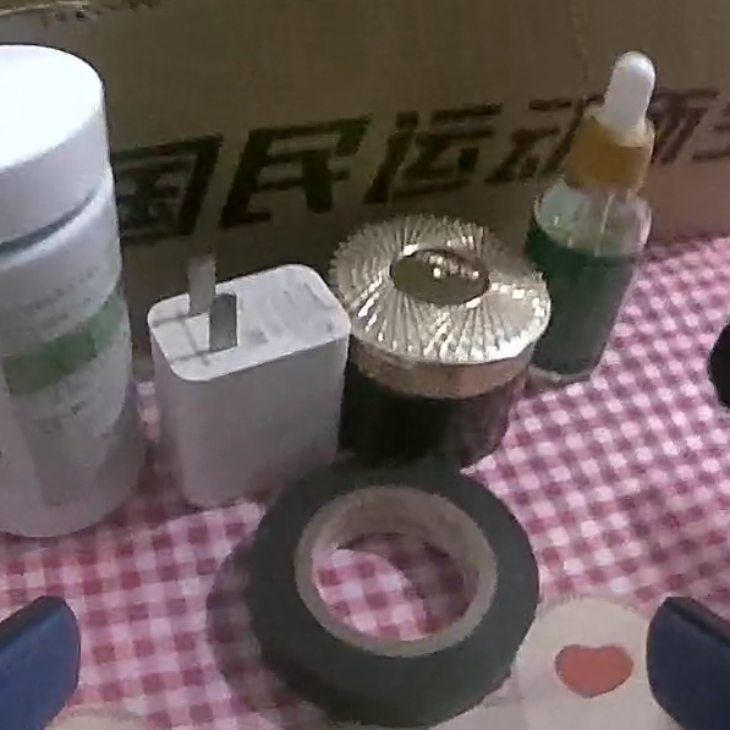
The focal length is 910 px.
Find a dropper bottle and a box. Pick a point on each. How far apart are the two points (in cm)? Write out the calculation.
Dropper bottle: pixel (589, 224), depth ≈ 23.7 cm
Box: pixel (339, 15), depth ≈ 19.8 cm
Offset across the image ≈ 7.8 cm
Depth offset = 23.7 - 19.8 = 3.9 cm
Straight-line distance = sqrt(offset across the image^2 + depth offset^2) = sqrt(7.8^2 + 3.9^2) = 8.7 cm
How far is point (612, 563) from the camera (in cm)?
23.4
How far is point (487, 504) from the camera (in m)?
0.227
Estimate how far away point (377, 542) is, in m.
0.234
